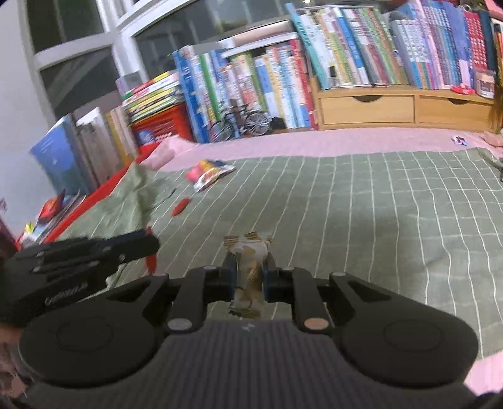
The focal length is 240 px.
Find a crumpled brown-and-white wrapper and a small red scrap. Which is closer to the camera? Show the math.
Crumpled brown-and-white wrapper: at (249, 267), depth ≈ 11.7 cm
Small red scrap: at (179, 207), depth ≈ 38.4 cm
Compare the depths: 11.7 < 38.4
Closer to the camera: crumpled brown-and-white wrapper
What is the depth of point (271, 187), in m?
0.366
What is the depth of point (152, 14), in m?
0.652
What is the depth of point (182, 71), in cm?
56.0
